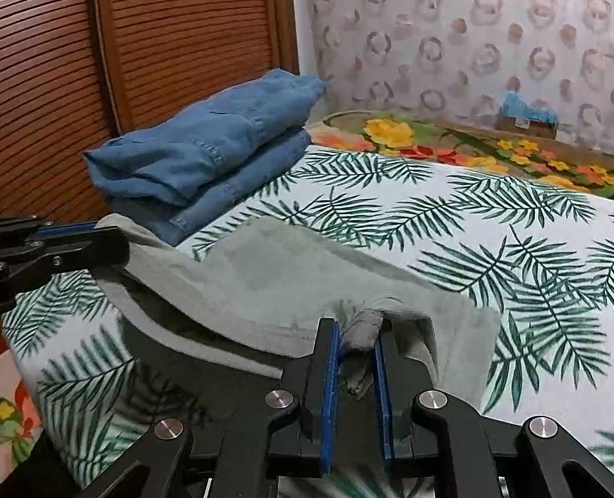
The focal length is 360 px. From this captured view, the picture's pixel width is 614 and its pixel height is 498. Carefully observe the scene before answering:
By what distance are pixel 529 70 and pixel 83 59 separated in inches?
78.45

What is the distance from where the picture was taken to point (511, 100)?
1619mm

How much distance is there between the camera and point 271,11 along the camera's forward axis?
1133 millimetres

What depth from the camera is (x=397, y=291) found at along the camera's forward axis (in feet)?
0.84

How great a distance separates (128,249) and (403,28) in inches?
83.56

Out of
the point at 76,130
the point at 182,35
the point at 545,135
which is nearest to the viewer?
the point at 76,130

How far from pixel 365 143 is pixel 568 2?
1.43m

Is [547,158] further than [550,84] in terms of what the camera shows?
No

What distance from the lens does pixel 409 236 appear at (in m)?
0.32

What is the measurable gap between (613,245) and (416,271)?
0.21 m

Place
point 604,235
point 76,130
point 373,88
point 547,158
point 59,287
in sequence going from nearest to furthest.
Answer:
point 604,235 → point 59,287 → point 76,130 → point 547,158 → point 373,88

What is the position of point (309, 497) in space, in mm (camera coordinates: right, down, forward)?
(-3, 126, 152)

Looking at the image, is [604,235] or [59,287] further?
[59,287]

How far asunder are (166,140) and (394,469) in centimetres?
38.9

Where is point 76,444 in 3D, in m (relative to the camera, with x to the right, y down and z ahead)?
(-0.161, 0.131, 0.181)

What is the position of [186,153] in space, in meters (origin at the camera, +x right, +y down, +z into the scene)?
(-0.127, -0.098, 0.353)

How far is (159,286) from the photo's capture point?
160 millimetres

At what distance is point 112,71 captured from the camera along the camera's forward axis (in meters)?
0.74

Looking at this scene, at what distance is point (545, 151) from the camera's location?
1.07 meters

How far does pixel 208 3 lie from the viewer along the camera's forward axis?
91.2 centimetres

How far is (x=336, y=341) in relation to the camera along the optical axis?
10.8cm

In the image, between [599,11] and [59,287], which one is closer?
[59,287]

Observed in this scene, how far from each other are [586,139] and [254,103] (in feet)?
6.41
